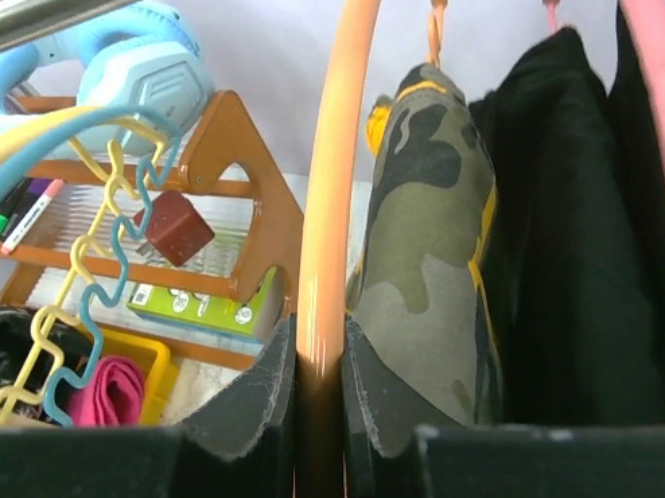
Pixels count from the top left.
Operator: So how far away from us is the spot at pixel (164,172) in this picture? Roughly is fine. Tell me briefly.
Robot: 45 cm from the camera.
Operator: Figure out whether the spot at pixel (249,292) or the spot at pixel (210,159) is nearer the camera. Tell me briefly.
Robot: The spot at pixel (210,159), I think.
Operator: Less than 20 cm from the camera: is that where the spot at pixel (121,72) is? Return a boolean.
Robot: false
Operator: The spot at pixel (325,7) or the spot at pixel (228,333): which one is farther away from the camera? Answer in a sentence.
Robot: The spot at pixel (228,333) is further away.
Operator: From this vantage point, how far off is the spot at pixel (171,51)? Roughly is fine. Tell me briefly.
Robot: 43 cm.
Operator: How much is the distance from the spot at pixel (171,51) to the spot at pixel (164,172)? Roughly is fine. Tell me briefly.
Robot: Just about 10 cm.
